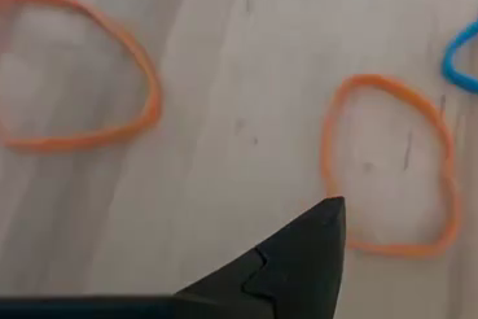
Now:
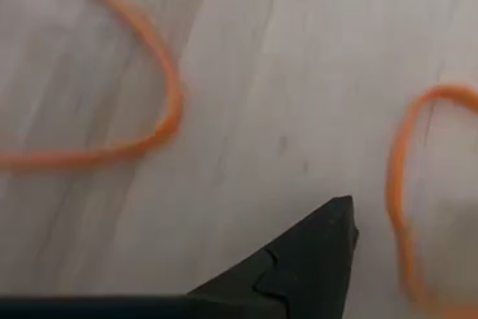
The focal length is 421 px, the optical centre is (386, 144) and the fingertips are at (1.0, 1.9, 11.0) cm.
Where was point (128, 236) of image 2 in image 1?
[120, 207]
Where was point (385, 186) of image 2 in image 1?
[319, 155]
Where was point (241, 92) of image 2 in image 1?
[206, 89]
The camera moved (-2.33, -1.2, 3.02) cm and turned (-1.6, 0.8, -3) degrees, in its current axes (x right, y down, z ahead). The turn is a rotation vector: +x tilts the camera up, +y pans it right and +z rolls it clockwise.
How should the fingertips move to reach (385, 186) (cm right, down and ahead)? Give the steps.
In image 1: (319, 155)
Lens distortion: small
Without the rotation = (319, 155) rotated by (1.6, -0.8, 3) degrees = (313, 140)
Disparity in x = 313 - 385 = -72 px
Pixels from centre = 313 - 386 = -73 px
Depth = (focal length * move right - pixels from centre * move ahead) / disparity = (421 * (-2.33) - (-73) * 3.02) / (-72) = (-980.93 - (-220.46)) / (-72) = -760.47 / (-72) = 10.6 cm
Right of the camera = (x - centre x) * depth / focal length = (385 - 386) * 10.6 / 421 = 0.0 cm
Down from the camera = (y - centre y) * depth / focal length = (186 - 144) * 10.6 / 421 = 1.1 cm
From the fingertips = (right, down, depth) - fingertips = (0.0, 1.1, 10.6) - (1.0, 1.9, 11.0) = (-1.0, -0.8, -0.4) cm
Between the fingers? yes
